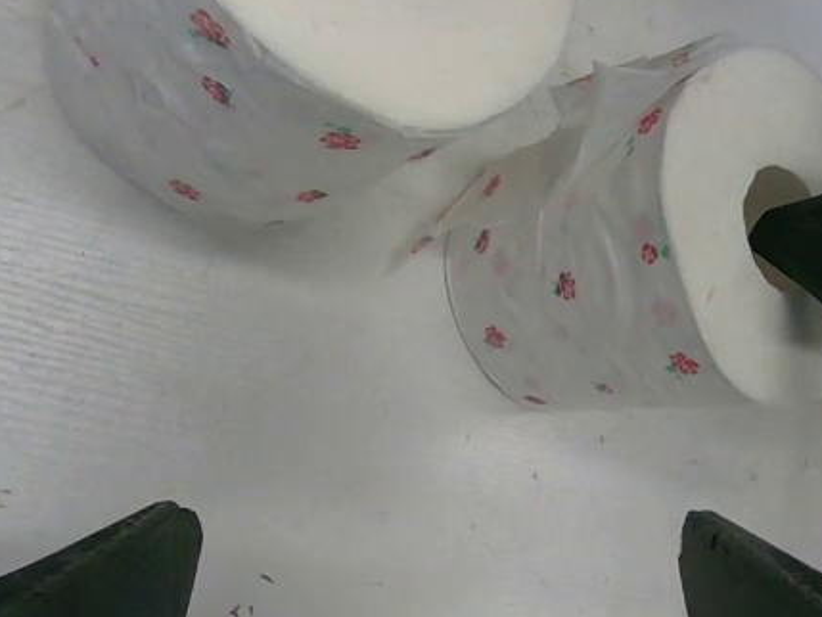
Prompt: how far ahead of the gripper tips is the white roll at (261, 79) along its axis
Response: 8.7 cm in the pointing direction.

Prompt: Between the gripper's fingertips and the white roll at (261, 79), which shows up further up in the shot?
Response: The white roll at (261, 79) is further up in the shot.

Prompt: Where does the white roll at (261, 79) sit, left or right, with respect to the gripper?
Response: It's left for the white roll at (261, 79).

